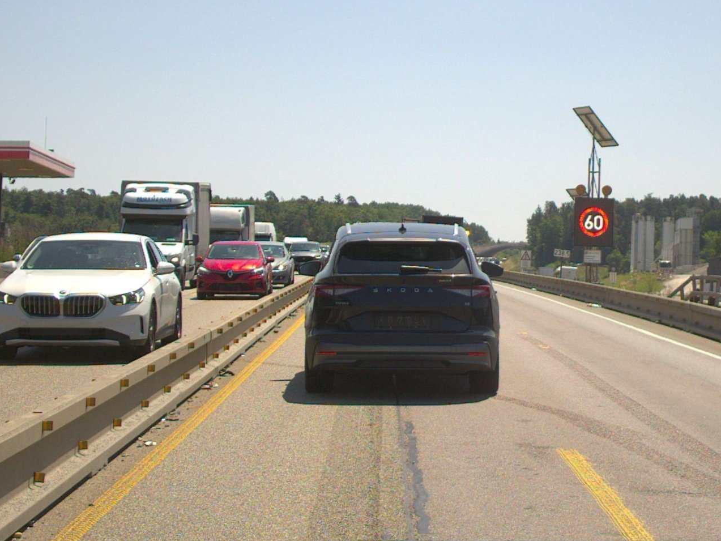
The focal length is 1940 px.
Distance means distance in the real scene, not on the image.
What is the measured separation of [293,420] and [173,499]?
4675mm

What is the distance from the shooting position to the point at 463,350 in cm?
1672

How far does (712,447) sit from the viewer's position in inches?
551

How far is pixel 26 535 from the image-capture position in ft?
30.8

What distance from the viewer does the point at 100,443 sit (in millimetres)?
12236

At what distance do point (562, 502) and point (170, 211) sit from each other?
153 ft

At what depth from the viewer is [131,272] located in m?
23.9

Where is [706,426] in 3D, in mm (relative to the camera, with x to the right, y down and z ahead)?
(2780, 1246, 15513)

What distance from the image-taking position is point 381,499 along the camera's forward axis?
1114cm

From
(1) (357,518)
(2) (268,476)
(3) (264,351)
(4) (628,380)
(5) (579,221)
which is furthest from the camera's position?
(5) (579,221)

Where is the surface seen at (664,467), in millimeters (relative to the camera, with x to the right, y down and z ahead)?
(2001, 1288, 12725)

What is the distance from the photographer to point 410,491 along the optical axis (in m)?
11.5

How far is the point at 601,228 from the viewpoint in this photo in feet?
215

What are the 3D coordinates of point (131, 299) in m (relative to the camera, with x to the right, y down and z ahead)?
(-2.69, 0.34, 22.98)

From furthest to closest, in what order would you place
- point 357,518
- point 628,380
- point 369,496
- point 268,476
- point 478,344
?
1. point 628,380
2. point 478,344
3. point 268,476
4. point 369,496
5. point 357,518

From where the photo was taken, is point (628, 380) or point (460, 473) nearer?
point (460, 473)

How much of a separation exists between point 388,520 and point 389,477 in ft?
5.59

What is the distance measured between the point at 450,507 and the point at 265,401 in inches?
267

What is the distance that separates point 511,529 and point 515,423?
19.1 feet

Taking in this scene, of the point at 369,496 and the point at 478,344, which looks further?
the point at 478,344

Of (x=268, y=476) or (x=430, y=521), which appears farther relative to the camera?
(x=268, y=476)

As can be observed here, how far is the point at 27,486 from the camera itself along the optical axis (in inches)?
390

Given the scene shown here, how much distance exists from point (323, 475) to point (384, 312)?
14.9 ft
